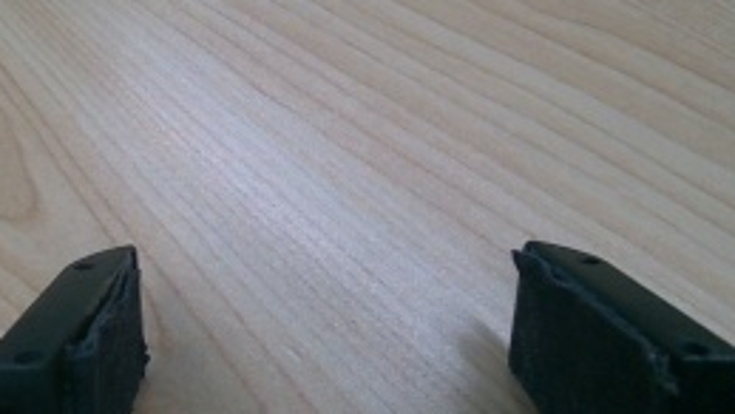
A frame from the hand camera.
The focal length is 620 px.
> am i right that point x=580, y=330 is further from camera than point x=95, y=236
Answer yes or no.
no
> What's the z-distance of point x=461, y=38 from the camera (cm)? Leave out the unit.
16.0
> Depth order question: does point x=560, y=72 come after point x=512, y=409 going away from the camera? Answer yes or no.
yes
